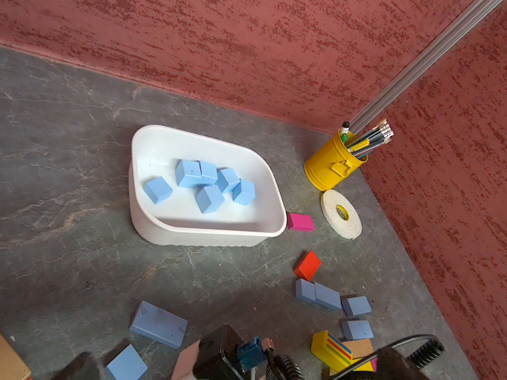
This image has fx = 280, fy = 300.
If a function returns true when its first argument is farther from the camera, does `check(the blue block at (x=155, y=324), the tape roll)` return true? Answer: no
Which side of the frame, left or right, holds the blue brick at (x=158, y=189)? Answer: left
Suppose a laser rangefinder on the camera measures both. Which reflection returns later, the blue cube at (x=208, y=198) or the tape roll? Answer: the tape roll
If the wrist rolled 180 degrees so the camera is upside down, would the tape roll show up to the left or right of the blue block at (x=155, y=324)? Answer: left
If tape were laid horizontally from the left edge of the picture, which would it reach only using more tape, the tape roll or the blue block at (x=155, y=324)? Answer: the tape roll
